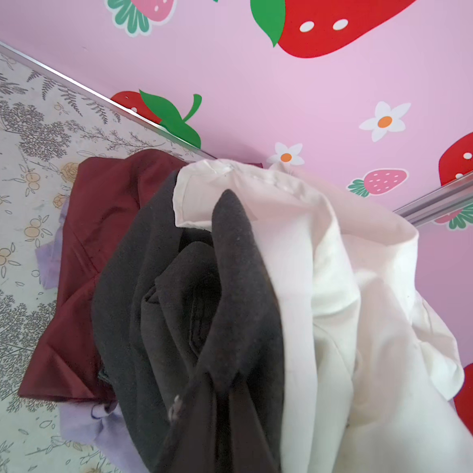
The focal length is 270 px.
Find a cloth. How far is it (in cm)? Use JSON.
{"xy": [116, 185], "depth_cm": 30.3}
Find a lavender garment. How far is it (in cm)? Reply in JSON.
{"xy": [94, 427], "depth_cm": 22.6}
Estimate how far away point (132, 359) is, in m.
0.200
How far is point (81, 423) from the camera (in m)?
0.219
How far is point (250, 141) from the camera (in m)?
0.439
